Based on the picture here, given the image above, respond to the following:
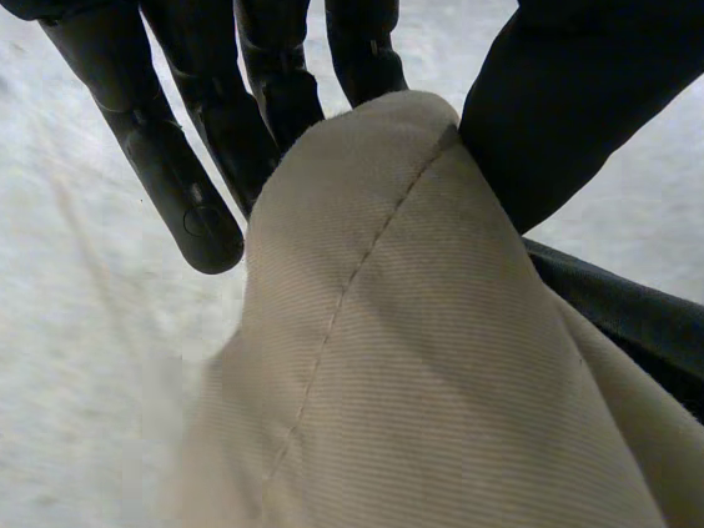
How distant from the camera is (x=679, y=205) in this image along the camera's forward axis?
1126 mm

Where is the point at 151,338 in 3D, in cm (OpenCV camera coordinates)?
(-24.3, 9.1, 58.8)

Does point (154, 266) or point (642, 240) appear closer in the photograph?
point (154, 266)

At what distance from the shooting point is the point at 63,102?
2.309 ft

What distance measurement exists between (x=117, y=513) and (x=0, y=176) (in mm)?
445

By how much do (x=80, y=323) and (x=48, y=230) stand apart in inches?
5.35

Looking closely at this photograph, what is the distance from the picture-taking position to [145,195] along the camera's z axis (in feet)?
2.227

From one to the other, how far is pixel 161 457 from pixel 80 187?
0.372m

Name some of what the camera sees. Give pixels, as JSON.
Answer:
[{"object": "beige cloth", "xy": [441, 371]}]

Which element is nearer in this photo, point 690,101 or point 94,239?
point 94,239

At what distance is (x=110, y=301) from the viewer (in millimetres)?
592

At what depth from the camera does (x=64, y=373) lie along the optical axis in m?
0.537

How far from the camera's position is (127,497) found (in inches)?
19.75

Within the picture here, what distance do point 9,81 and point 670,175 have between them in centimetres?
134.6

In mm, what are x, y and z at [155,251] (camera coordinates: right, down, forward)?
(-261, -16, 644)

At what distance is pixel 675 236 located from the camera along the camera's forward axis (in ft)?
3.490

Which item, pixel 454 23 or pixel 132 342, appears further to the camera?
pixel 454 23

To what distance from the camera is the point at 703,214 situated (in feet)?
3.740
